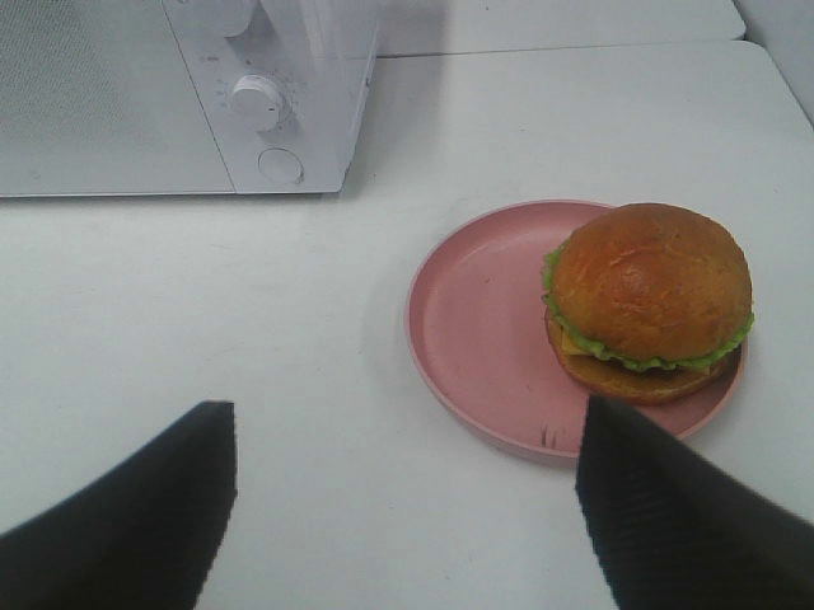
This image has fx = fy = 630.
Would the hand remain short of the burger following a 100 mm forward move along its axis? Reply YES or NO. YES
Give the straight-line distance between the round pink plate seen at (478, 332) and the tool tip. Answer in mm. 326 mm
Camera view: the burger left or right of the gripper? right
